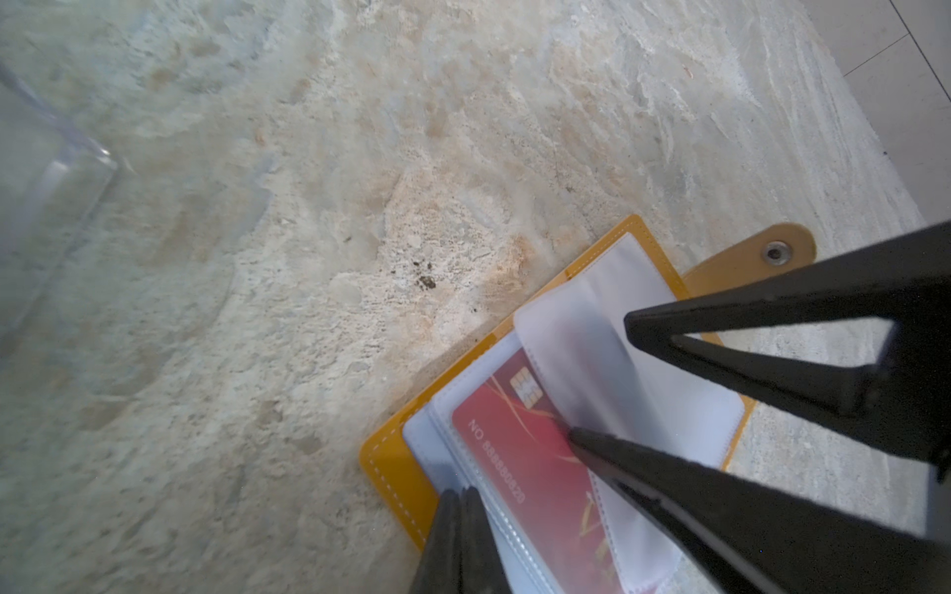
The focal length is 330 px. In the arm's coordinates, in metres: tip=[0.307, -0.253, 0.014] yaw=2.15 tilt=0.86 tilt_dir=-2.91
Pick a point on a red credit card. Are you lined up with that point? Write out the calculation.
Red credit card: pixel (510, 425)
Spot straight below the gripper: (444, 502)
Error right in the image ~ 0.017 m
Error up in the image ~ 0.021 m
Image right, in the arm's axes = (cos(yaw), sin(yaw)) = (cos(2.15), sin(2.15)) = (-0.547, 0.837)
Image up, in the arm's axes = (-sin(yaw), cos(yaw)) = (-0.837, -0.547)
Move = error right * image right + error up * image up = 0.017 * (-0.547, 0.837) + 0.021 * (-0.837, -0.547) = (-0.027, 0.003) m
Target = tip + move = (0.307, -0.253) + (-0.027, 0.003) = (0.280, -0.250) m
Distance to move = sqrt((-0.027)**2 + 0.003**2) = 0.027 m
Lined up (within 0.02 m)? 0.027 >= 0.02, so no
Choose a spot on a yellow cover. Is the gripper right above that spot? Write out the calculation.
Yellow cover: pixel (388, 461)
Spot straight below the gripper: (444, 502)
Error right in the image ~ -0.019 m
Error up in the image ~ 0.011 m
Image right, in the arm's axes = (cos(yaw), sin(yaw)) = (cos(2.15), sin(2.15)) = (-0.547, 0.837)
Image up, in the arm's axes = (-sin(yaw), cos(yaw)) = (-0.837, -0.547)
Move = error right * image right + error up * image up = -0.019 * (-0.547, 0.837) + 0.011 * (-0.837, -0.547) = (0.001, -0.022) m
Target = tip + move = (0.307, -0.253) + (0.001, -0.022) = (0.308, -0.275) m
Distance to move = sqrt(0.001**2 + (-0.022)**2) = 0.022 m
Lined up (within 0.02 m)? 0.022 >= 0.02, so no
